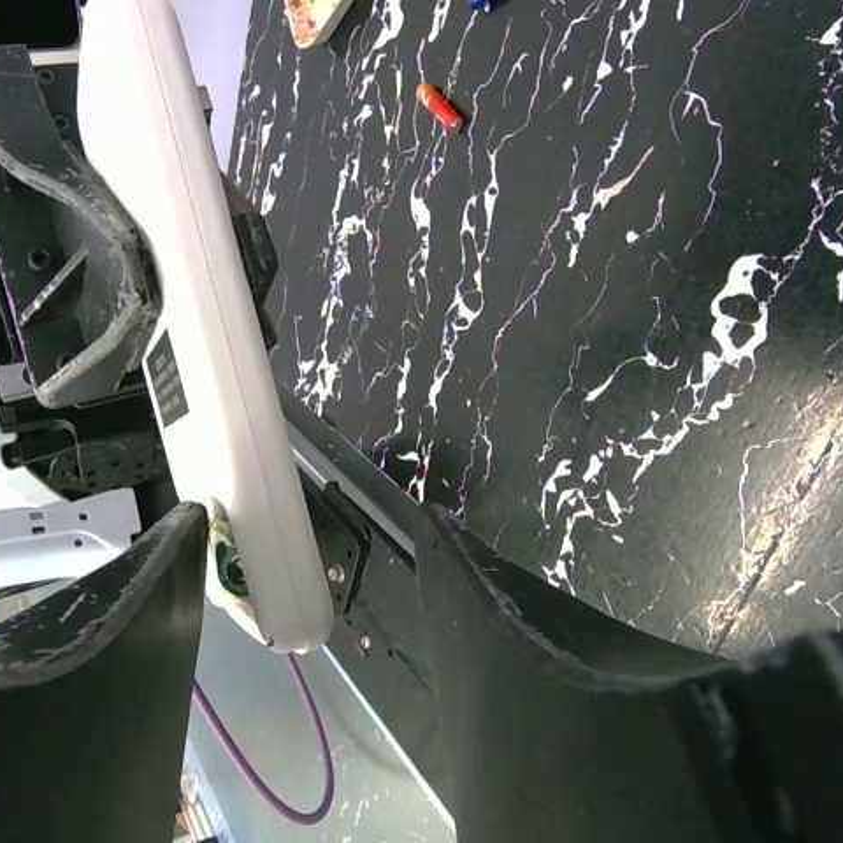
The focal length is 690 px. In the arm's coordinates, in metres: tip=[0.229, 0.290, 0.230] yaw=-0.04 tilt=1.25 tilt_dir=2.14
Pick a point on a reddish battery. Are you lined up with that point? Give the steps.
Reddish battery: at (446, 115)
Where the gripper would land if lowered straight down: (813, 482)
Gap right in the picture ≈ -0.181 m
Gap up in the picture ≈ 0.211 m
Picture right, in the arm's axes = (cos(yaw), sin(yaw)) = (cos(-0.04), sin(-0.04)) = (0.999, -0.040)
Picture up, in the arm's axes = (-sin(yaw), cos(yaw)) = (0.040, 0.999)
Move = gap right × picture right + gap up × picture up = -0.181 × (0.999, -0.040) + 0.211 × (0.040, 0.999) = (-0.172, 0.218) m
New position = tip + move = (0.229, 0.290) + (-0.172, 0.218) = (0.057, 0.508) m
Length of the move = √((-0.172)² + 0.218²) = 0.278 m
Lined up (within 0.02 m)? 0.278 ≥ 0.02, so no
